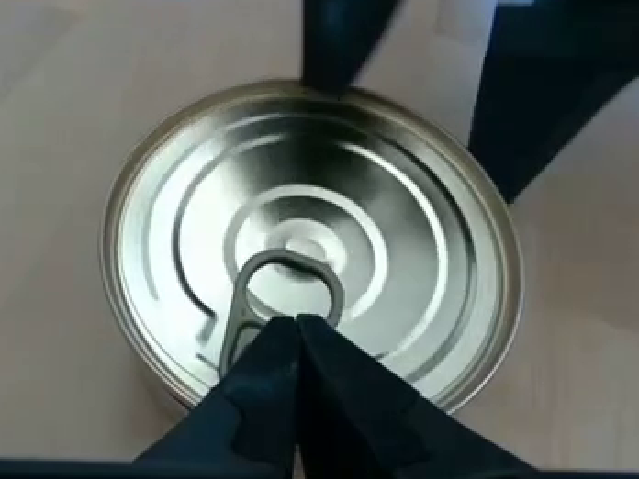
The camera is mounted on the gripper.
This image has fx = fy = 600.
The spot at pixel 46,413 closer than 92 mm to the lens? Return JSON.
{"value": false}
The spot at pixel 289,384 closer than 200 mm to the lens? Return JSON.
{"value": true}
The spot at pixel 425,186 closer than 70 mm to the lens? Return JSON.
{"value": false}
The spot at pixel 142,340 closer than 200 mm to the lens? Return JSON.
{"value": true}
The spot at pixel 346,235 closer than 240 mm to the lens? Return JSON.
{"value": true}
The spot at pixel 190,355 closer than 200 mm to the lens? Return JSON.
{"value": true}
